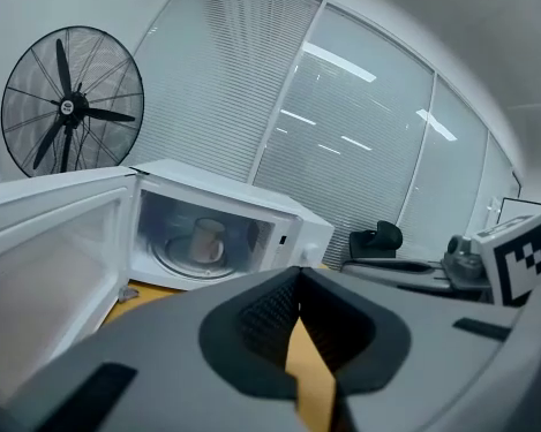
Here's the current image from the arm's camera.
> Estimate the depth separation of the spot at pixel column 337, row 175 relative to the spot at pixel column 195, row 258.
(A) 56 cm
(B) 26 cm
(C) 12 cm
(A) 56 cm
> Range to the cup located at column 205, row 241?
(A) 60 cm
(B) 42 cm
(C) 86 cm
(D) 124 cm
(B) 42 cm
> For this image, determine the depth of the spot at pixel column 316, row 197.
(A) 102 cm
(B) 51 cm
(A) 102 cm
> Work out which of the spot at pixel column 222, row 318 and the spot at pixel column 143, row 149 is closer to the camera.
(A) the spot at pixel column 143, row 149
(B) the spot at pixel column 222, row 318
(B) the spot at pixel column 222, row 318
> Distance of the spot at pixel column 285, row 189 from the lens?
(A) 30 cm
(B) 184 cm
(C) 54 cm
(D) 100 cm
(D) 100 cm
> How far into the scene is the spot at pixel column 170, row 96, counting from the camera?
(A) 12 cm
(B) 22 cm
(C) 83 cm
(D) 43 cm
(C) 83 cm
